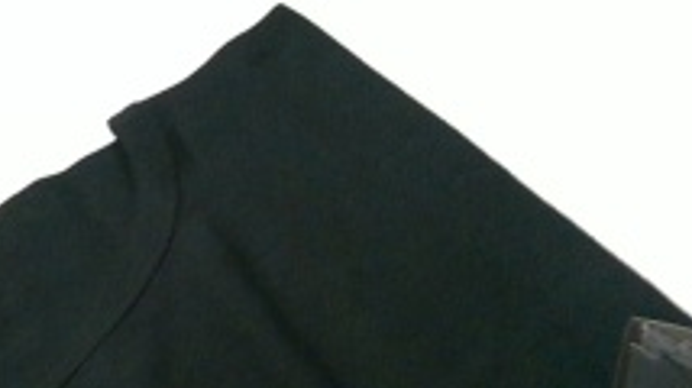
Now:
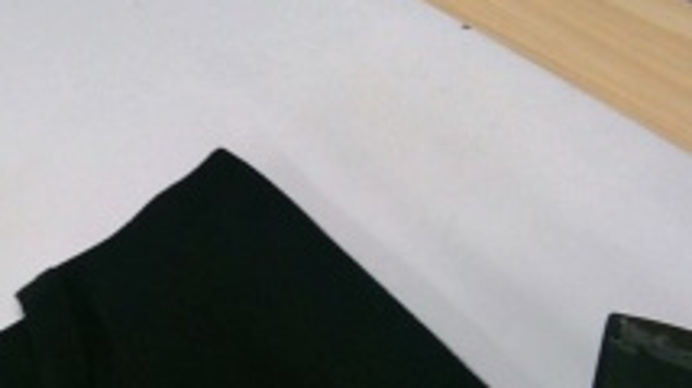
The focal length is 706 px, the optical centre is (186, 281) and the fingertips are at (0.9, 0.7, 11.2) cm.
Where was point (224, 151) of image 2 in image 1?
[284, 6]
